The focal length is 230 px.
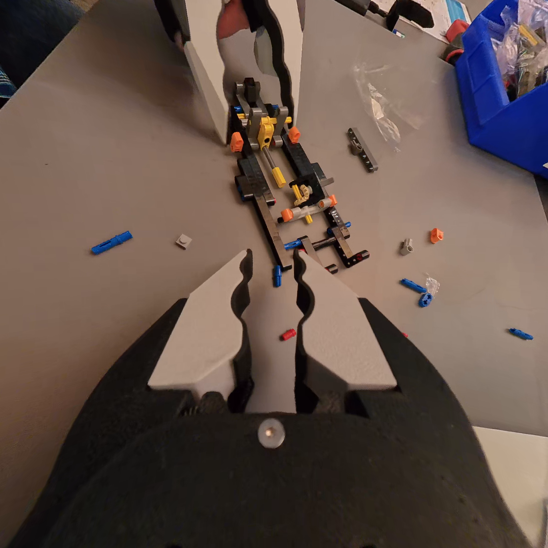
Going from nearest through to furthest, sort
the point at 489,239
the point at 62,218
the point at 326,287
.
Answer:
the point at 326,287 → the point at 62,218 → the point at 489,239

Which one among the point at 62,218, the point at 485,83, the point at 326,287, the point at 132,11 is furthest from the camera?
the point at 485,83

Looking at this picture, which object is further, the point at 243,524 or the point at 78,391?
the point at 78,391

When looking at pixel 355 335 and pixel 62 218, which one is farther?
pixel 62 218

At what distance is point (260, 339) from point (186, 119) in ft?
0.641

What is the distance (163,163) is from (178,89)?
0.084 meters

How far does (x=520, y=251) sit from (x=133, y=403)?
1.316 feet

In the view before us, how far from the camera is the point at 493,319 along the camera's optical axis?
0.229 meters

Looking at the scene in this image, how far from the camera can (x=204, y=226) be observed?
0.174m

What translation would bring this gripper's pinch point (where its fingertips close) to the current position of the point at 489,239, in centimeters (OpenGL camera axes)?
(25.0, 2.6, -11.4)

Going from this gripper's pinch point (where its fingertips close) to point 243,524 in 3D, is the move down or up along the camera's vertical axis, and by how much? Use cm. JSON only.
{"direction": "down", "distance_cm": 5.6}

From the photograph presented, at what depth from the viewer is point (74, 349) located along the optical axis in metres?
0.130

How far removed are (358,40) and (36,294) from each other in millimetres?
463

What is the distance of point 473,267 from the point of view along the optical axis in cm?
24.4

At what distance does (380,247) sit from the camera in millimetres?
218

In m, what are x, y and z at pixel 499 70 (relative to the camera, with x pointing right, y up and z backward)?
(0.290, 0.260, -0.295)

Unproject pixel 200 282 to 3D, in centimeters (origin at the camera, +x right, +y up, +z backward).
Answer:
(-5.1, -0.6, -16.1)

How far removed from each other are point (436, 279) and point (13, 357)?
316 millimetres

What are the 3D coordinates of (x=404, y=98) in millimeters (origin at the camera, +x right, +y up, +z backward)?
(174, 235, -308)

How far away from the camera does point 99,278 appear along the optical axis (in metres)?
0.144

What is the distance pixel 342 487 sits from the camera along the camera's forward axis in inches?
1.66

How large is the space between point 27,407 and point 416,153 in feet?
1.312

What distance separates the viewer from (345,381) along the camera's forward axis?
0.064 metres

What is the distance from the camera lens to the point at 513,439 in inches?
7.40

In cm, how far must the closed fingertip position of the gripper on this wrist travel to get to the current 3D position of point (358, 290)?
8.8

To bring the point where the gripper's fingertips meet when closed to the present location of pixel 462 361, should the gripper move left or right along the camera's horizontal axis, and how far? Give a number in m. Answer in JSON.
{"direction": "right", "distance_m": 0.166}

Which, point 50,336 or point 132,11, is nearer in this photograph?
point 50,336
